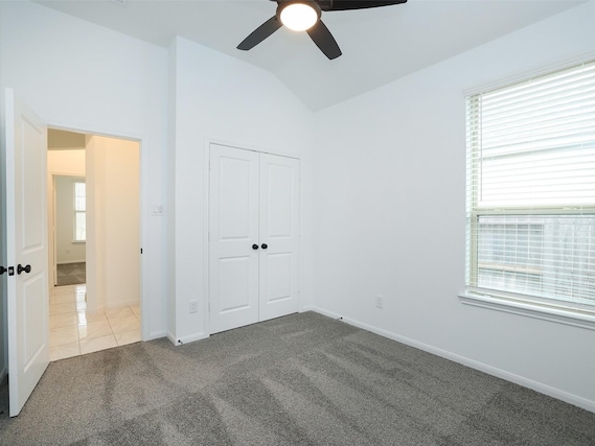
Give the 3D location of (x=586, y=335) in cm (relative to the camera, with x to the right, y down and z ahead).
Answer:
(197, 77, 194)

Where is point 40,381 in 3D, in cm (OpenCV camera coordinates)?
(-198, 122, 231)

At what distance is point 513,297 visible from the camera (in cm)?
231

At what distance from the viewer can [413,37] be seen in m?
2.60

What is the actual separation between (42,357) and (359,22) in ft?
12.8

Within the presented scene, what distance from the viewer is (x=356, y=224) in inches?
137

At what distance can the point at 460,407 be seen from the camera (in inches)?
77.7

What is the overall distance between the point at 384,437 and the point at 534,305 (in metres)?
1.53

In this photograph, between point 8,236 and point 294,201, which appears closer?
point 8,236

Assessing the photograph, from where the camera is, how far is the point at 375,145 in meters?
3.27

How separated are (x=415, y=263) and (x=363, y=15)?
7.68 ft

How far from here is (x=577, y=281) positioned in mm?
2016

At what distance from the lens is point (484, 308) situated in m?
2.43

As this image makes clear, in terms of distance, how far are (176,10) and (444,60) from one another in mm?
2471

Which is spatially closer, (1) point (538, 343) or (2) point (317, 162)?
(1) point (538, 343)

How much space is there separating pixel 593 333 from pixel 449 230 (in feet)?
3.81

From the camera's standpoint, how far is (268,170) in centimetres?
368

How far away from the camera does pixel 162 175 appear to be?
3187mm

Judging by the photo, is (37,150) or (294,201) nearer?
(37,150)

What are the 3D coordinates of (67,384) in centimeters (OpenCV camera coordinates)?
(-174, 123, 228)

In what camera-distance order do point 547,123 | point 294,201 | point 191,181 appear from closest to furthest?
point 547,123 → point 191,181 → point 294,201

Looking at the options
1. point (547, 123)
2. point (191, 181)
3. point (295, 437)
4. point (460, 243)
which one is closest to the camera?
point (295, 437)

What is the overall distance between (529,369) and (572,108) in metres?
1.94
